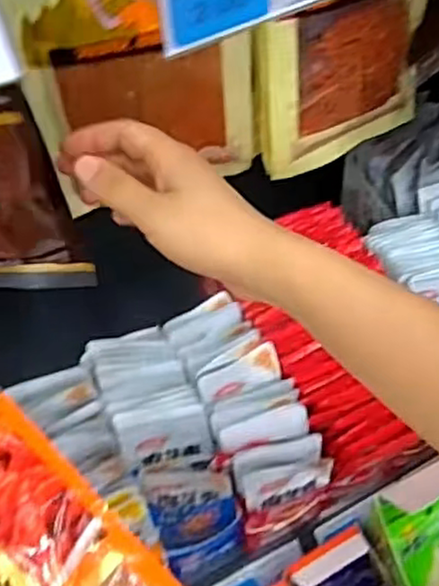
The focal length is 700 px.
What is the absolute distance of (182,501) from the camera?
0.546 metres

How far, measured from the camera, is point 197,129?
55.5 centimetres

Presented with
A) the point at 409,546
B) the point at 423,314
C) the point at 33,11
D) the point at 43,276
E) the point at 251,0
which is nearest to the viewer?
the point at 251,0

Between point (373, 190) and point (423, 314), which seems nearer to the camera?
point (423, 314)

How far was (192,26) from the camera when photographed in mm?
270

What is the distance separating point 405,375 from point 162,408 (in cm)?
26.4

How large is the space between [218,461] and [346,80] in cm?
31.4

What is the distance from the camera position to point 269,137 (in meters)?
0.558

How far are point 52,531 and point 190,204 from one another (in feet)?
0.577

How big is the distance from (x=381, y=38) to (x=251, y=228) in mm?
266

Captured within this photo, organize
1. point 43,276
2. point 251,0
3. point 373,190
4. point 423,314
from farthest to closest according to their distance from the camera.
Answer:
point 373,190 > point 43,276 > point 423,314 > point 251,0

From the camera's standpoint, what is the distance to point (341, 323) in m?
0.346

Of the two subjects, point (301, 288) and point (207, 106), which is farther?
point (207, 106)

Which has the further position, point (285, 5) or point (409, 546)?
point (409, 546)

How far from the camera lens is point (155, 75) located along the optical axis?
505 millimetres

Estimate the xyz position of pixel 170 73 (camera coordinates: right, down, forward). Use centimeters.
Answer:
(-3.5, -15.9, 50.7)

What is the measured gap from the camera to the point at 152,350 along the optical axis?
586 millimetres

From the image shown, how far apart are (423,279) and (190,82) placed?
270 millimetres

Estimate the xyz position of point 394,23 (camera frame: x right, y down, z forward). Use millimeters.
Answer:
(139, -214, 540)

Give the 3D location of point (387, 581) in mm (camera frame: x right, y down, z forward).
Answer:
(136, 233, 558)

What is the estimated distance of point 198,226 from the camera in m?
0.374

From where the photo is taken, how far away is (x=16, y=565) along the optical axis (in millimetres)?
325

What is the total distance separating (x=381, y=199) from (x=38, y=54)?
38.7 centimetres
